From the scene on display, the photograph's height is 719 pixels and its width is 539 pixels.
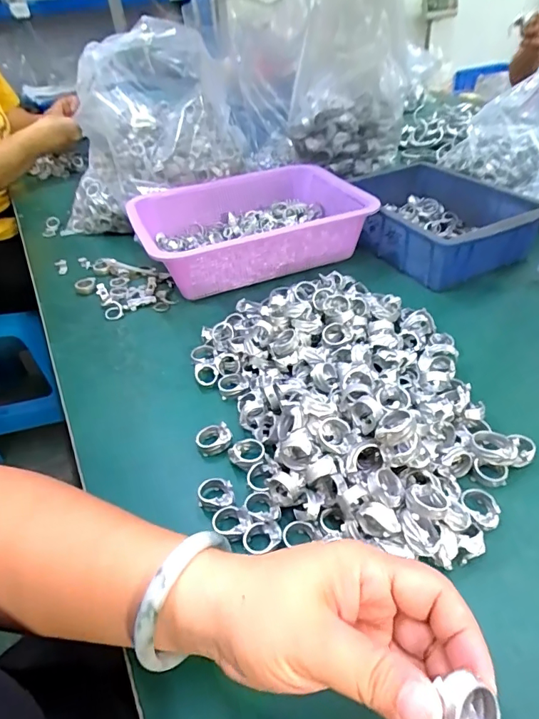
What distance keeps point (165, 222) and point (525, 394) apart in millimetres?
522

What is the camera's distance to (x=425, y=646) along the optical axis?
19.4 cm

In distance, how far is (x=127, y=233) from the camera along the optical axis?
732 millimetres

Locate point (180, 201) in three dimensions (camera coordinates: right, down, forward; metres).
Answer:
(-0.131, -0.231, 0.658)

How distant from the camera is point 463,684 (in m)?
0.161

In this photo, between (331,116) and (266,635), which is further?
(331,116)

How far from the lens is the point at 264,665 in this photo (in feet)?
0.600

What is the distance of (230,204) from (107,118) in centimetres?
22.8

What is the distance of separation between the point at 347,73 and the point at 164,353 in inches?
22.23

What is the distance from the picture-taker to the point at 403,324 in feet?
1.556

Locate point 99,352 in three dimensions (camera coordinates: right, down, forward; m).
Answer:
(-0.188, -0.008, 0.500)

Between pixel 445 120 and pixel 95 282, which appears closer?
pixel 95 282

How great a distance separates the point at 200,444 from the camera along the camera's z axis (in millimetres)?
383

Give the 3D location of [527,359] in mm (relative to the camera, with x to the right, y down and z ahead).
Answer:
(262, 0, 458)

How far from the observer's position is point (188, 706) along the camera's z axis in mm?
245

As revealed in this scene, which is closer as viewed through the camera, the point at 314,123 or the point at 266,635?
the point at 266,635

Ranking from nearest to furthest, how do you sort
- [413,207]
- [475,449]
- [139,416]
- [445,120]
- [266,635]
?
1. [266,635]
2. [475,449]
3. [139,416]
4. [413,207]
5. [445,120]

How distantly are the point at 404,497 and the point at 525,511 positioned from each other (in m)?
0.098

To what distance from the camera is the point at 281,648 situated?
0.593 ft

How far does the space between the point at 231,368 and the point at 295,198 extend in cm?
34.4

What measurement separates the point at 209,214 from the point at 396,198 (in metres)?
0.292

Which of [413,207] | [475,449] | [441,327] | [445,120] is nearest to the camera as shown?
[475,449]

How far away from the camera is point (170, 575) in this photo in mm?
215
